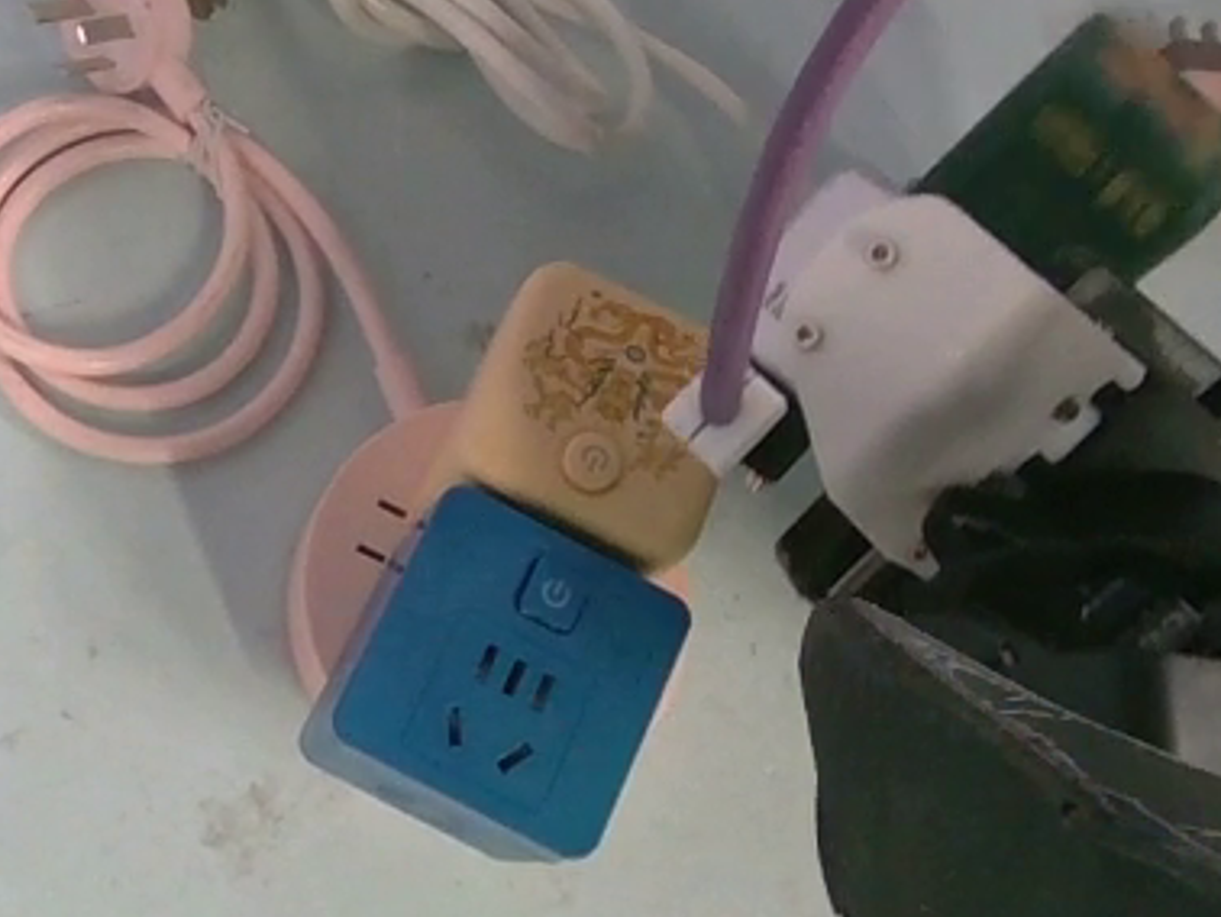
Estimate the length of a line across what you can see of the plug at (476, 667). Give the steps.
Actual size: about 6.0 cm
Opposite edges: (372, 615), (638, 748)
Apparent size = sqrt((638 - 372)^2 + (748 - 615)^2) = 297 px
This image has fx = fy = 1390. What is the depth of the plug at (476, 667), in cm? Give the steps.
Depth = focal length * actual size / apparent size = 1390 * 6.0 / 297 = 28.1 cm
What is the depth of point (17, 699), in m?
0.342
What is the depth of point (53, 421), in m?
0.359
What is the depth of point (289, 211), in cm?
38.3
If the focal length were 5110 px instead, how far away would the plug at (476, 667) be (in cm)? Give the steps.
Depth = focal length * actual size / apparent size = 5110 * 6.0 / 297 = 103.2 cm
